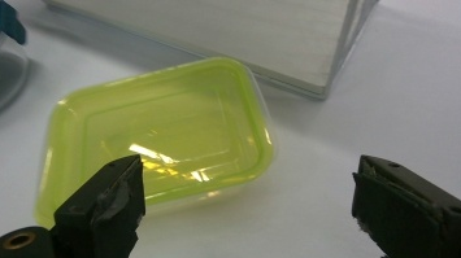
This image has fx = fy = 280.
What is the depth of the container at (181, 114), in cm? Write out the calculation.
Actual size ≈ 15.3 cm
Opposite edges: (43, 169), (266, 115)
Size in pixels = √((266 - 43)² + (169 - 115)²) = 229 px
Distance = focal length · actual size / size in pixels = 280 · 15.3 / 229 = 18.7 cm
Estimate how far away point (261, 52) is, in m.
0.276
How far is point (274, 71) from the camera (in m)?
0.261
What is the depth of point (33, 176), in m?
0.248
